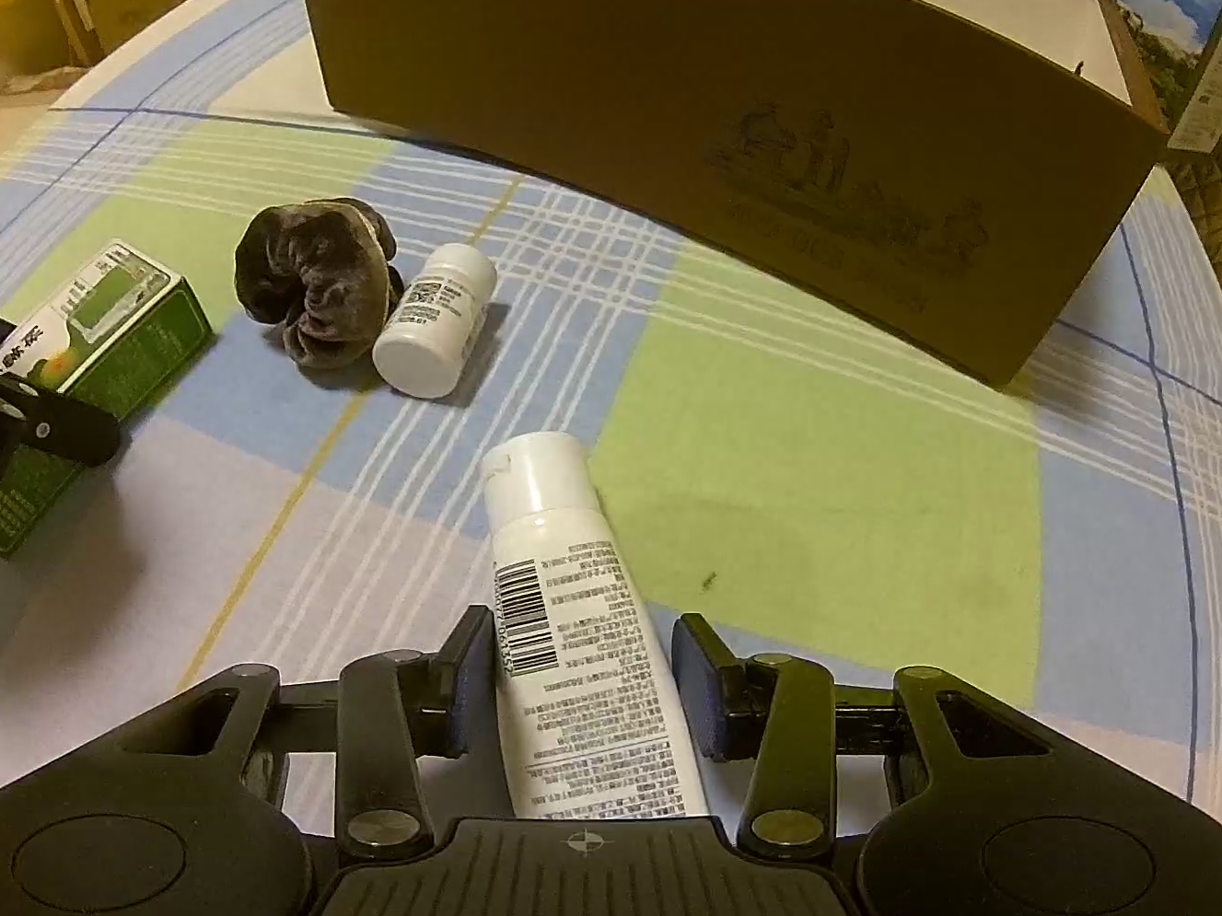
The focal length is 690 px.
Quick one: depth of the small white bottle (cm)?
The small white bottle is at a depth of 19.5 centimeters.
Where along the depth axis is the large open brown box, counting from the camera (cm)?
Seen from the camera, the large open brown box lies at a depth of 20.4 centimeters.
Please estimate how far the small white bottle @ (439, 323) lies from the white tube @ (577, 619). [cm]
As the crow flies, the small white bottle to the white tube is 10.3 centimeters.
Let's figure out how wide the small white bottle is. [cm]
In reality, the small white bottle is 2.7 centimeters wide.
Give the 3D distance separating the dark velvet scrunchie @ (320, 288) and the large open brown box @ (726, 121). [cm]
Measured point to point, the dark velvet scrunchie and the large open brown box are 13.9 centimeters apart.
Between the dark velvet scrunchie and the white tube, which is nearer the lens?
The nearer to the camera, of the white tube and the dark velvet scrunchie, is the white tube.
